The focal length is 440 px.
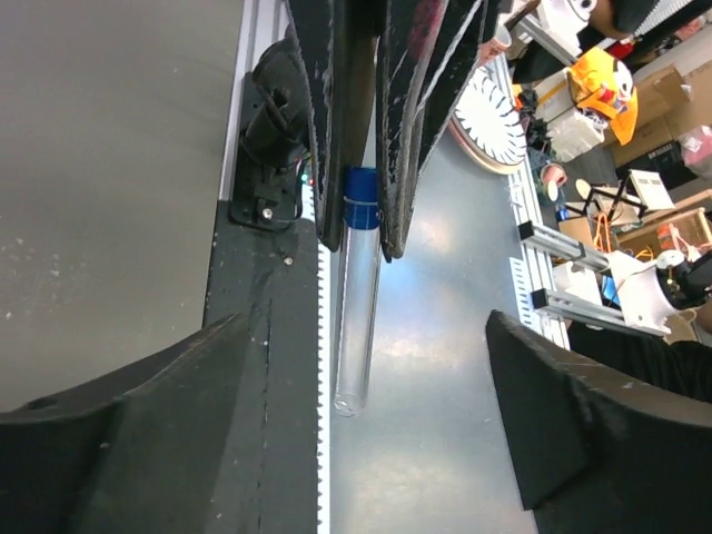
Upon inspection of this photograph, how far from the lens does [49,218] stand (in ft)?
1.105

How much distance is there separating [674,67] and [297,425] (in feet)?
14.671

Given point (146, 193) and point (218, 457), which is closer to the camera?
point (218, 457)

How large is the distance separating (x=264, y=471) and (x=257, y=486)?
0.013 metres

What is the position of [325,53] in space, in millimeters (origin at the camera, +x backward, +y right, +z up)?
(-102, -9, 51)

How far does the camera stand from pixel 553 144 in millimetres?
3001

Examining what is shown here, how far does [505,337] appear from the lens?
0.416 feet

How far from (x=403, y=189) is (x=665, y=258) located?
98.8 centimetres

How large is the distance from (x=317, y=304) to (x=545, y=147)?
2.954 meters

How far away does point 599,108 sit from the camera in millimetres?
2782

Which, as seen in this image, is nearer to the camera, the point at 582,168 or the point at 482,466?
the point at 482,466

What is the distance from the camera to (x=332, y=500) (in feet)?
1.280

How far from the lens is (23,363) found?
11.68 inches

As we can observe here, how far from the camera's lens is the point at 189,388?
0.102 metres

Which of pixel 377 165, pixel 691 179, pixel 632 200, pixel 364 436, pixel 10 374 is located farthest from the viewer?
pixel 691 179

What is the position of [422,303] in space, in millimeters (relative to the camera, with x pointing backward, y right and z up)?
(-548, 76, -45)

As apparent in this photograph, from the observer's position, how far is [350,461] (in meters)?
0.415
